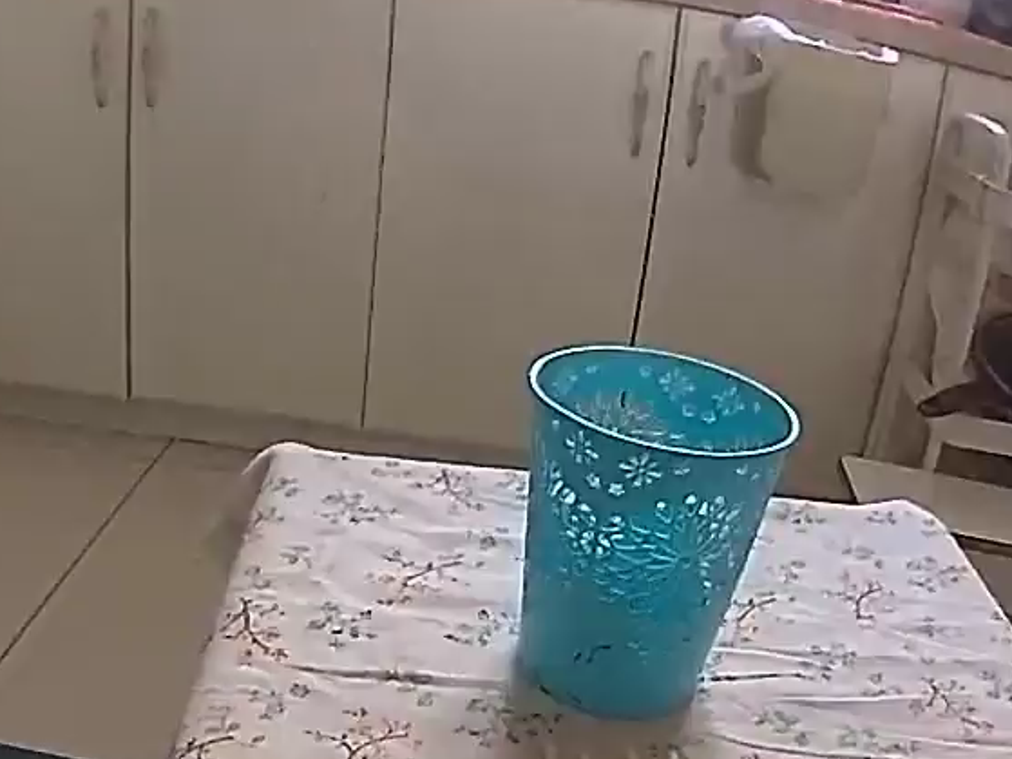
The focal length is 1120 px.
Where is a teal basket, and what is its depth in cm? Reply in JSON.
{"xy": [656, 459], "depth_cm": 47.9}
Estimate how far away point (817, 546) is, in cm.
72.6
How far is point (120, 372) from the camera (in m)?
1.72
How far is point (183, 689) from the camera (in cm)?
125.4
